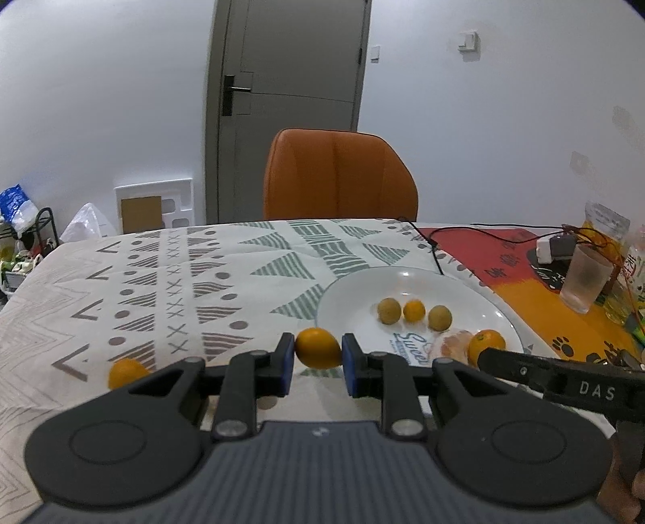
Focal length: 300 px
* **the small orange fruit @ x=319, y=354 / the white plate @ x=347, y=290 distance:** 6.7 inches
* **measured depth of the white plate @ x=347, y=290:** 12.1 inches
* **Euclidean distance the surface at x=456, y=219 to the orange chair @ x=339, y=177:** 21.5 inches
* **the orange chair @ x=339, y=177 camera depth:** 32.4 inches
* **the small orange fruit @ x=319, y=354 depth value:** 5.5 inches
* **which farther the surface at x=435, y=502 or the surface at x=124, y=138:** the surface at x=124, y=138
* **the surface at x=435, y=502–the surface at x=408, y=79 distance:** 60.0 inches
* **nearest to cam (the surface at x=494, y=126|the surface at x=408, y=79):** the surface at x=494, y=126
